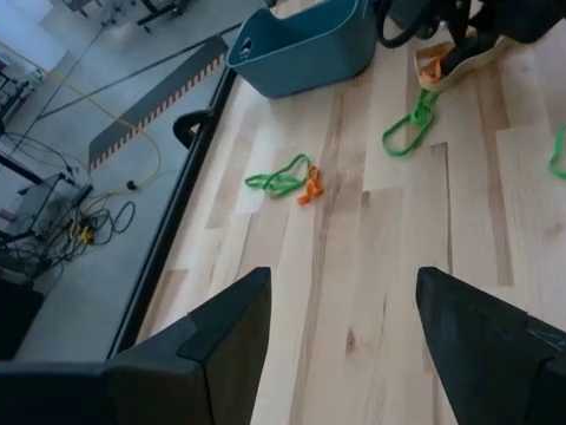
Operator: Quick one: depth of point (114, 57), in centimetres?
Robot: 451.4 centimetres.
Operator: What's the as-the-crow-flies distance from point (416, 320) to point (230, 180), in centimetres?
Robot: 32.5 centimetres.
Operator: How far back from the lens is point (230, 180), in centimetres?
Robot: 53.3 centimetres.
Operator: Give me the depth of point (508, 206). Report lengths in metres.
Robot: 0.301 metres.
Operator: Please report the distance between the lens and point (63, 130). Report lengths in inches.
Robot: 158.2 inches.
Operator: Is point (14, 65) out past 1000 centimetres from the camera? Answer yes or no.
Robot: No.
